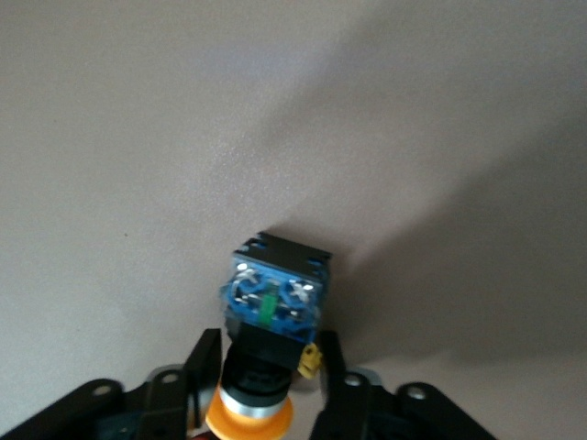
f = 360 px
camera-to-spot at pixel column 341, row 357 distance (centimetres): 13
distance the spot at pixel column 43, row 308 to the spot at pixel column 64, row 35 (centimetres): 14
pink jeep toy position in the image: Can't see any pink jeep toy
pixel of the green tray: Not in frame
depth of the yellow button (centimetres): 13
